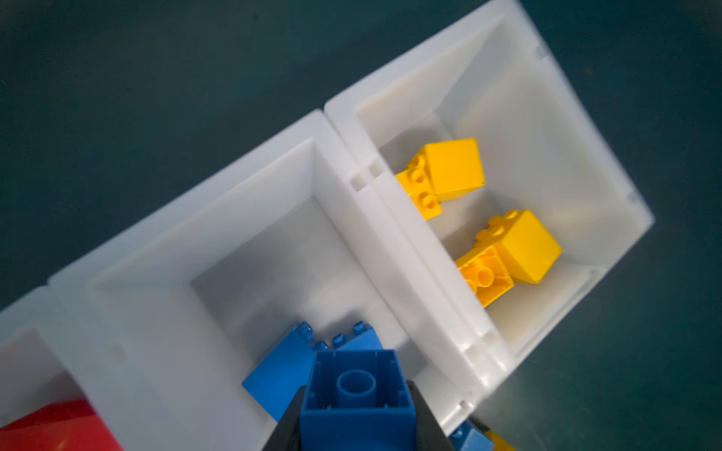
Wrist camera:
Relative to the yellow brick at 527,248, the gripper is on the left.
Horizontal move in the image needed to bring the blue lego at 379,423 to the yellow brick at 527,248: right.
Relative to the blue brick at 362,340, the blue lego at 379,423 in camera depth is closer.
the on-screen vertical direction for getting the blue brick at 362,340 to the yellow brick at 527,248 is up
